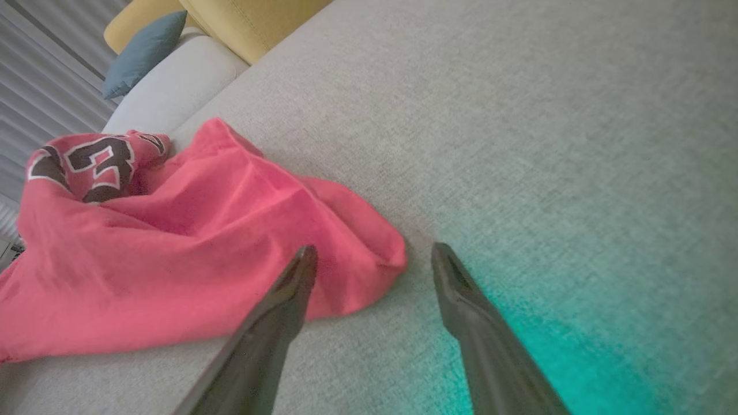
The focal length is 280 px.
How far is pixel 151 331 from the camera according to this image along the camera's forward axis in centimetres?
12.7

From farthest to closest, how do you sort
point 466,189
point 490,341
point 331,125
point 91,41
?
1. point 91,41
2. point 331,125
3. point 466,189
4. point 490,341

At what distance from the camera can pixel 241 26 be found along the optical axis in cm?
45.1

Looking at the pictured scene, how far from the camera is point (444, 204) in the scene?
0.361 ft

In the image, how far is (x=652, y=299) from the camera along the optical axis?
0.237 ft

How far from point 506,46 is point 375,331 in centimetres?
14.6

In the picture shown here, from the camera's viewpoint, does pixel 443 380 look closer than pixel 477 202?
Yes

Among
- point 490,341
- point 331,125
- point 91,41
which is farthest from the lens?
point 91,41

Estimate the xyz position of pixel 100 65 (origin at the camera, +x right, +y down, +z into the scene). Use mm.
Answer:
(-2586, -1582, 2596)

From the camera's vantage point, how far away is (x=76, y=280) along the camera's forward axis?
0.436 ft

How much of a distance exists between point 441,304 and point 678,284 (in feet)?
0.205

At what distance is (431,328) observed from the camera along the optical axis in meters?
0.092

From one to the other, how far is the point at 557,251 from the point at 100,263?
187 millimetres

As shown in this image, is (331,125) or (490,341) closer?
(490,341)

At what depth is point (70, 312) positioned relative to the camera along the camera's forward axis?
137 mm

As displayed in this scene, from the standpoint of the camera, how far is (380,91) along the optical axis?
0.528ft

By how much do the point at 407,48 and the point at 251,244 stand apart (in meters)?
0.147

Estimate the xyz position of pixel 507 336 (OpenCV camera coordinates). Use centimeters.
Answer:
(3.3, 2.6, 6.8)

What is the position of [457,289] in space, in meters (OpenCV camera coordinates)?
(0.026, 0.017, 0.083)

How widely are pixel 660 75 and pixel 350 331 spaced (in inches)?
5.75

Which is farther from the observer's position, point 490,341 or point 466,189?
point 466,189

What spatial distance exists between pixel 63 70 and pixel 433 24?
3.936 meters

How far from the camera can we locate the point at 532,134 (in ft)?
0.354
